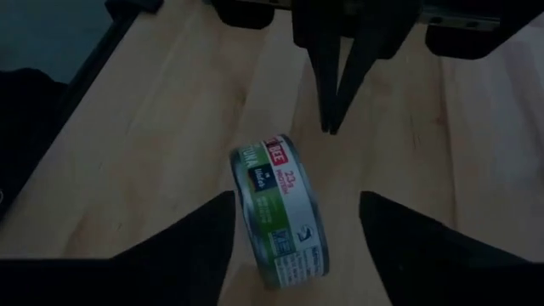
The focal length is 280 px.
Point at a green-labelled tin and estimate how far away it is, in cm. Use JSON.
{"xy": [282, 218], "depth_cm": 12.2}
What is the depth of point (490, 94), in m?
0.265
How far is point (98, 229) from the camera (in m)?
0.201
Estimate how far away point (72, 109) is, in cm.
25.0
